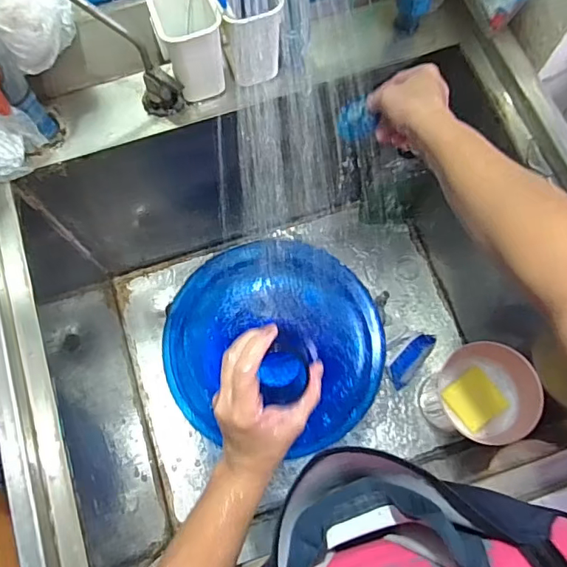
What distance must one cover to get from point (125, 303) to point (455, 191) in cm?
71.8

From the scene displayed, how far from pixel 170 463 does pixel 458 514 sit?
69.9 centimetres

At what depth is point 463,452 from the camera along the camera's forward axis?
0.896 m

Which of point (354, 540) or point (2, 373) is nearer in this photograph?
point (354, 540)

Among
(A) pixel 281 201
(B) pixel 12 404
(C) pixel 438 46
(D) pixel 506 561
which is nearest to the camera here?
(D) pixel 506 561

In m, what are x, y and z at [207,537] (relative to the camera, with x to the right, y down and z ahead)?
(-0.063, 0.213, 0.401)

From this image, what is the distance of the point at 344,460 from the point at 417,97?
0.360 metres

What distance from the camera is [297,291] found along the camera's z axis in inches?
20.70

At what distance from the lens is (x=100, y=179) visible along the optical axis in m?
0.991

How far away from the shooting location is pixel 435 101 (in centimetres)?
49.7

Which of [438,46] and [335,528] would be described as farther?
[438,46]

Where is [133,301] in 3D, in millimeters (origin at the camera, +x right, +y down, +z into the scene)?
(-301, 37, 976)

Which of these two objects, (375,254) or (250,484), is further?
(375,254)

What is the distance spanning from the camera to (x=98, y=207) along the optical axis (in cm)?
100.0

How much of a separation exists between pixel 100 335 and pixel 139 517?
34.6cm

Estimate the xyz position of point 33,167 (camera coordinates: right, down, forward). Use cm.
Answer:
(-31.7, -14.6, 62.1)

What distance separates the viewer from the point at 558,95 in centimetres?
74.5

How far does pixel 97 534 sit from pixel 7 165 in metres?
0.634

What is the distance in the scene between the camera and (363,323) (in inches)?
21.80

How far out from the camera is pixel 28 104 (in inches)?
23.05

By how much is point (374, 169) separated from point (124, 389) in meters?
0.657

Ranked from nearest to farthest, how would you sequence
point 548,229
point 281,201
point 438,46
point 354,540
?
1. point 354,540
2. point 548,229
3. point 438,46
4. point 281,201

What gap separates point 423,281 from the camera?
1008mm
